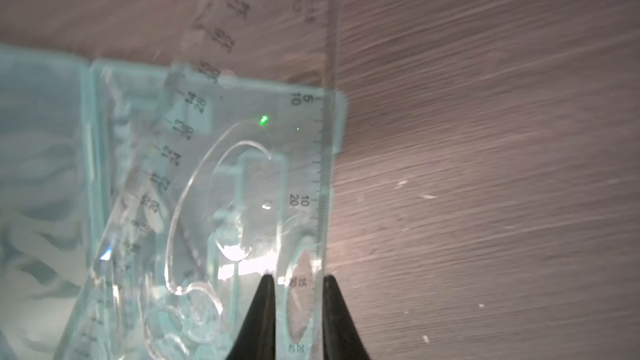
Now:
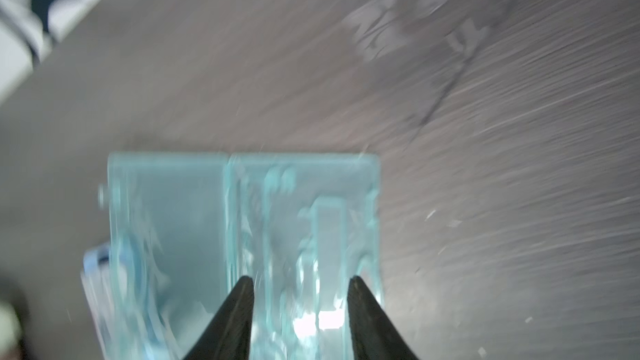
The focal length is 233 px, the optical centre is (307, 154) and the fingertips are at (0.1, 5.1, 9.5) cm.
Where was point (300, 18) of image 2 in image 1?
out of view
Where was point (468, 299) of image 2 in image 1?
[423, 285]
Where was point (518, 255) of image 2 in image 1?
[489, 237]
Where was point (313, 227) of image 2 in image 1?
[237, 190]
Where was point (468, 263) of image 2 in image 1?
[432, 246]
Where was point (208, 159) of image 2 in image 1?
[51, 58]
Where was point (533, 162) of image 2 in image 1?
[538, 126]
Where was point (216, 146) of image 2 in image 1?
[67, 45]
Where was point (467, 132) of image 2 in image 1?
[471, 74]
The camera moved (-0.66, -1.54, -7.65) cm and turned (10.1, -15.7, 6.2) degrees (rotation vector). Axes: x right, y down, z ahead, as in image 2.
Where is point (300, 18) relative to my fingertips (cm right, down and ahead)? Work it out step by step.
Match in image 1: out of view, so can't triangulate
Estimated depth ~ 22.4 cm
Right of the camera ~ -0.7 cm
Down from the camera ~ -12.2 cm
Offset = (right, down, depth) - fingertips = (-0.7, -12.2, 22.4) - (0.1, 5.1, 9.5) = (-0.8, -17.3, 12.9) cm
Between the fingers? no
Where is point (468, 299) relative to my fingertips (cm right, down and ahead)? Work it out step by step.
Match in image 1: (423, 285)
Lens distortion: small
With the camera's turn undone = (423, 285) rotated by (-10.1, 15.7, -6.2) degrees = (569, 364)
Parallax in x = 569 - 468 = 101 px
Pixels from centre = 569 - 307 = 262 px
Depth = (focal length * move right - pixels from centre * move ahead) / parallax = (233 * (-0.66) - 262 * (-7.65)) / 101 = (-153.78 - (-2004.3)) / 101 = 1850.52 / 101 = 18.3 cm
Right of the camera ~ 12.7 cm
Down from the camera ~ 10.7 cm
Offset = (right, down, depth) - fingertips = (12.7, 10.7, 18.3) - (0.1, 5.1, 9.5) = (12.6, 5.6, 8.8) cm
Between the fingers? no
